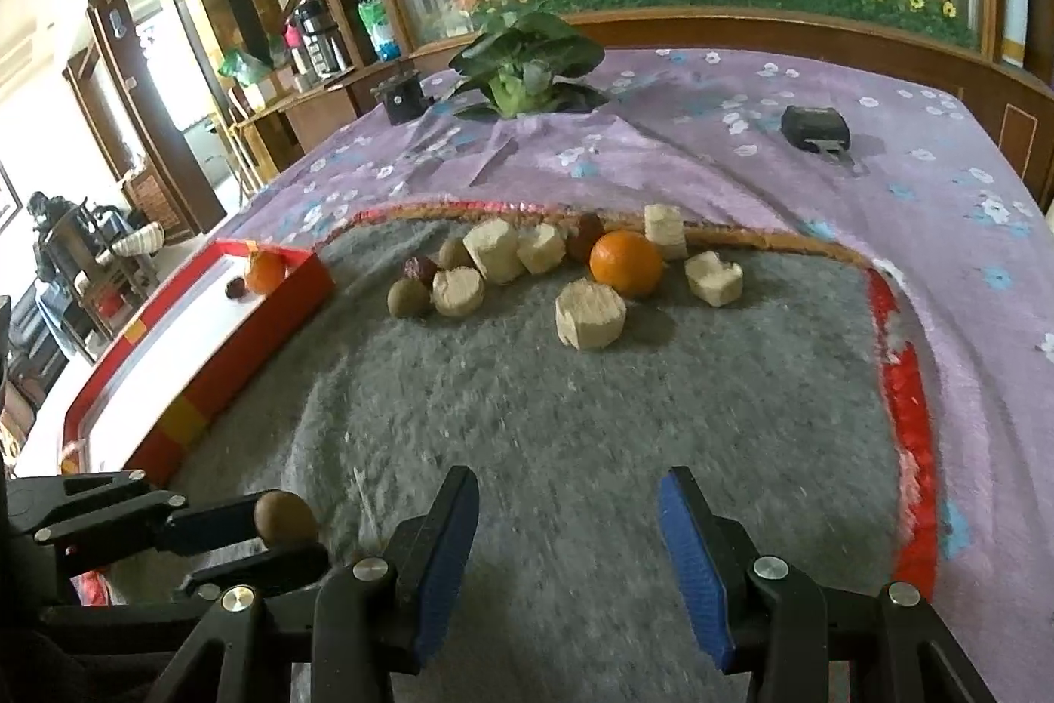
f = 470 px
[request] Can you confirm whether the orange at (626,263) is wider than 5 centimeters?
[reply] nope
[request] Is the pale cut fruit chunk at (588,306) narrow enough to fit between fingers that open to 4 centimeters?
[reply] yep
